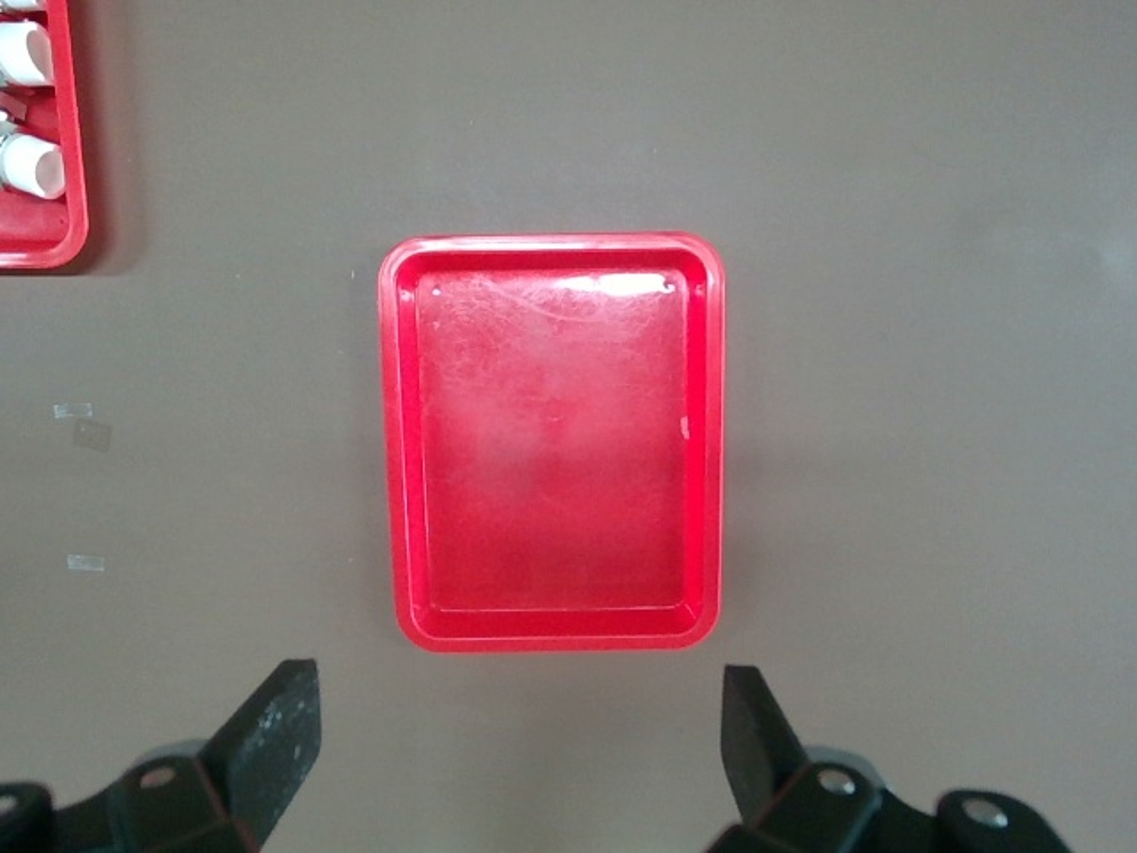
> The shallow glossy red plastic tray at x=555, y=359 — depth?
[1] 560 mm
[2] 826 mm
[1]
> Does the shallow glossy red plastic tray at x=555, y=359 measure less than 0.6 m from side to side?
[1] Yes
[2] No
[1]
